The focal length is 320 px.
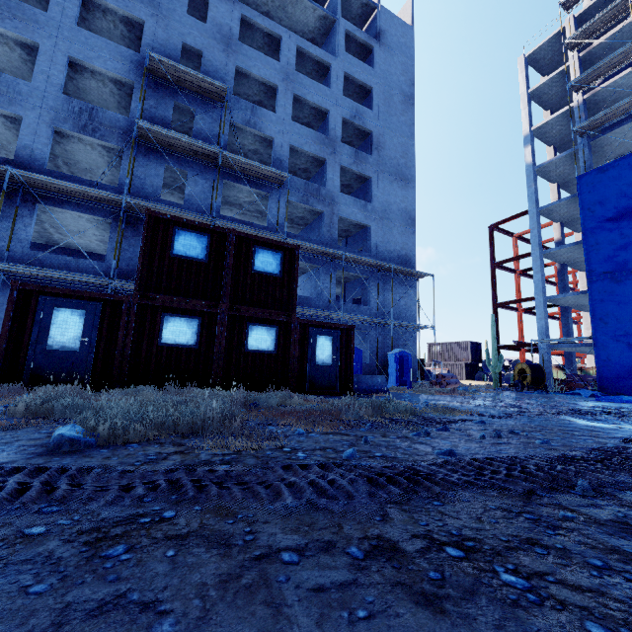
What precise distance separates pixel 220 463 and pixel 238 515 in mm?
1042

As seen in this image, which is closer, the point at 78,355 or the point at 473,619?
the point at 473,619

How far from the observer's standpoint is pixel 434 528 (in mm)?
1765

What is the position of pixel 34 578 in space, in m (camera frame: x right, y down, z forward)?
(-1.09, 1.01, 1.22)

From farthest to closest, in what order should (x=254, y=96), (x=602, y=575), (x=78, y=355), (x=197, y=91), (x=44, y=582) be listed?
(x=254, y=96) > (x=197, y=91) > (x=78, y=355) > (x=602, y=575) > (x=44, y=582)

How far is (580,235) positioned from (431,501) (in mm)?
39795

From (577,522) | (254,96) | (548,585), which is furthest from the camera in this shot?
(254,96)

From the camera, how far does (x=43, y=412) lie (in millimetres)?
4547

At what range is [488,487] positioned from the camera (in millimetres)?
2480

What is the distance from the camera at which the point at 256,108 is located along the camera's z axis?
2038 centimetres

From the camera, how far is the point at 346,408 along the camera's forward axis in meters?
5.78

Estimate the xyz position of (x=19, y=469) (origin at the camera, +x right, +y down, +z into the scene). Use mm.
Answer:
(-2166, 1121, 2307)

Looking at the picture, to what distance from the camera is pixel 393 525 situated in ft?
5.83

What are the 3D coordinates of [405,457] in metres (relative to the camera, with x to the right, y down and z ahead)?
(0.92, 1.46, 3.25)

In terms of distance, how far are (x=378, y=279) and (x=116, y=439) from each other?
21.2 metres

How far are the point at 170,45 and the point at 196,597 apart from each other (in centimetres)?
2512

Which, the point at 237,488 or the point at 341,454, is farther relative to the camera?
the point at 341,454

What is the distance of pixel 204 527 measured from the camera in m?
1.66

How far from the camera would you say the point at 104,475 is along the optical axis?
235cm

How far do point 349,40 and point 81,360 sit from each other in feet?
104

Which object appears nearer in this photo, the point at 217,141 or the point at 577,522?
the point at 577,522

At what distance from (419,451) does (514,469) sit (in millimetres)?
1013

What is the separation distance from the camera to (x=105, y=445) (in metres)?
3.17
